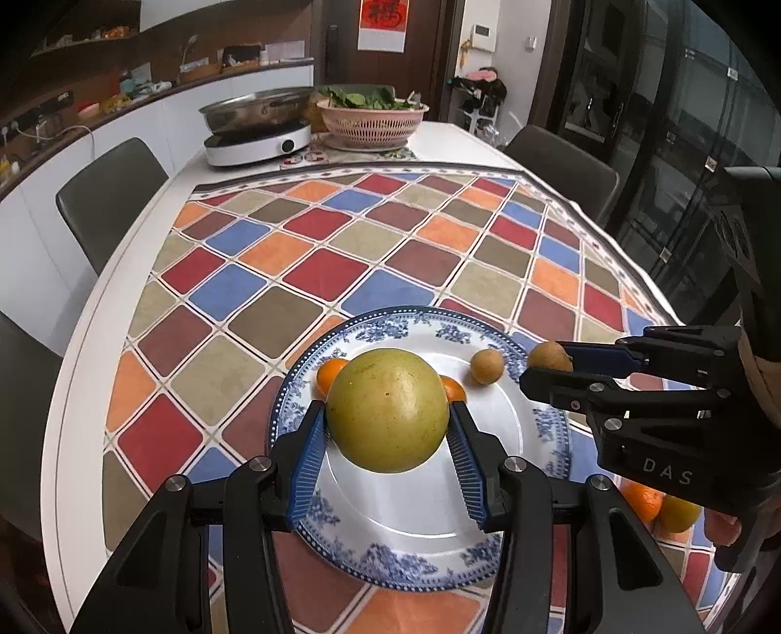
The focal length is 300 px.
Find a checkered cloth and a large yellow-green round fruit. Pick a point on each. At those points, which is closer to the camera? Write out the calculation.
Checkered cloth: at (371, 254), depth ≈ 33.0 cm
Large yellow-green round fruit: at (387, 410), depth ≈ 9.1 cm
Depths: 9.1 < 33.0
Closer: large yellow-green round fruit
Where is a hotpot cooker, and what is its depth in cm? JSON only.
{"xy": [259, 127], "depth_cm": 45.8}
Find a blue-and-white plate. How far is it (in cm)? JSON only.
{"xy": [420, 532], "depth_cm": 15.8}
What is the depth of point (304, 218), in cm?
37.3
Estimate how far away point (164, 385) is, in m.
0.207
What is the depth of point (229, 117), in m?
0.418
